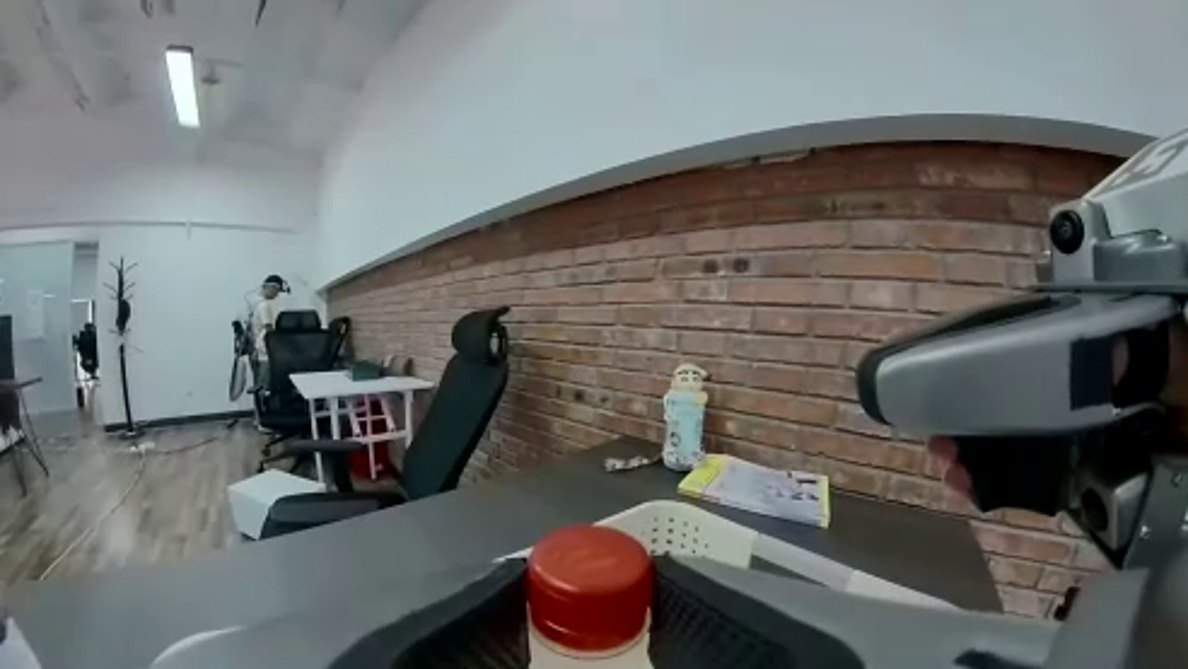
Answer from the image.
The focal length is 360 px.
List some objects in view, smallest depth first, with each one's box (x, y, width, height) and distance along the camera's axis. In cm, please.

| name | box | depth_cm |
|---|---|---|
| white blue bottle | [662, 362, 45, 109] | 72.9 |
| black office chair | [261, 307, 248, 232] | 104.0 |
| white table | [292, 372, 143, 109] | 155.0 |
| black office chair | [254, 309, 96, 147] | 244.7 |

